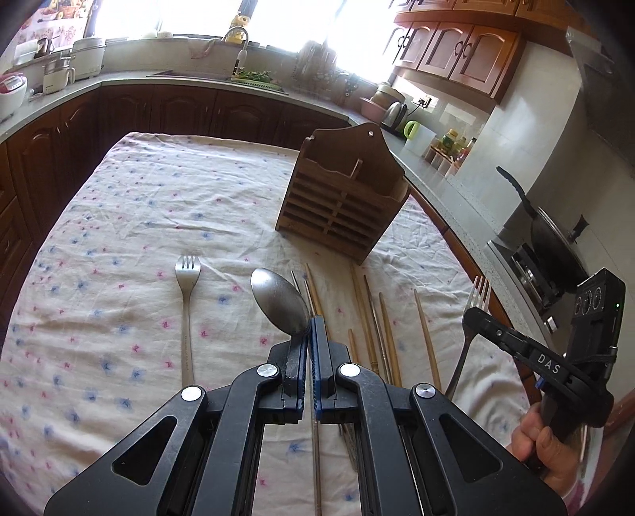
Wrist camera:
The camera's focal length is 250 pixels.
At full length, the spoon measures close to 1.5 in.
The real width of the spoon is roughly 0.7 in.
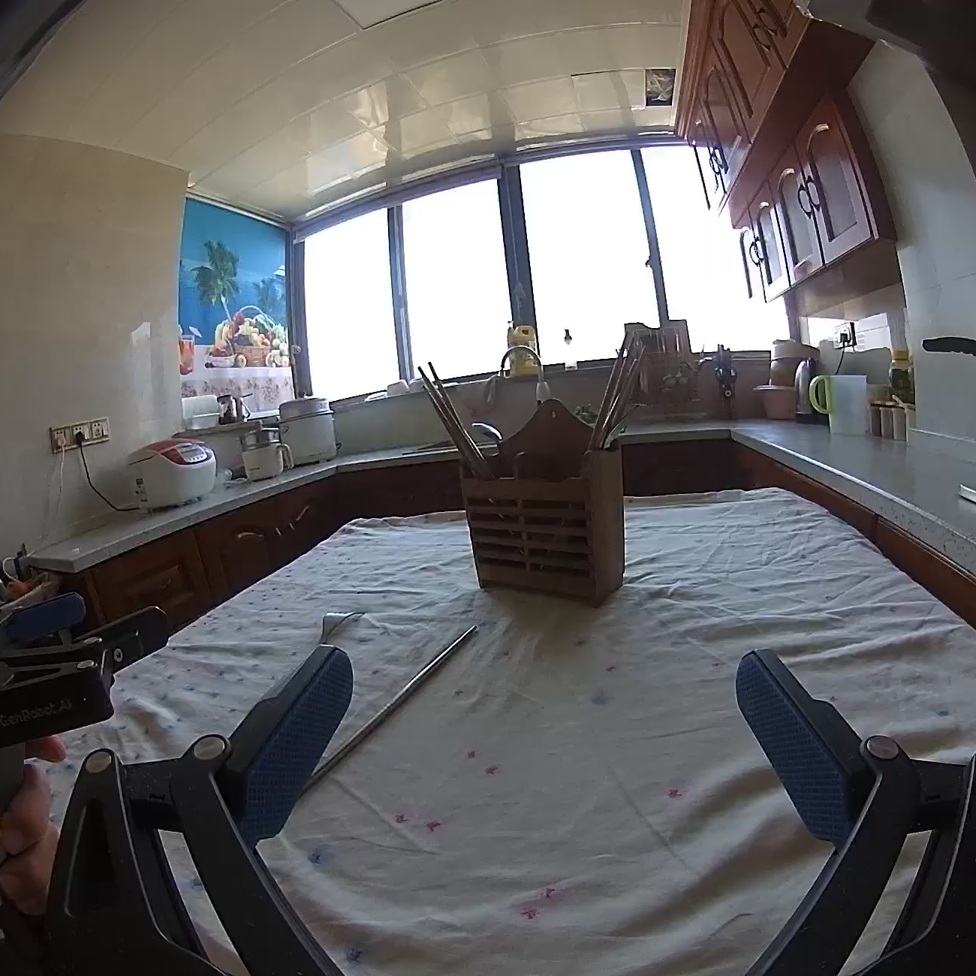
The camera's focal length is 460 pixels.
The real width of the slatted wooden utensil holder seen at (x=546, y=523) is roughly 6.1 in.
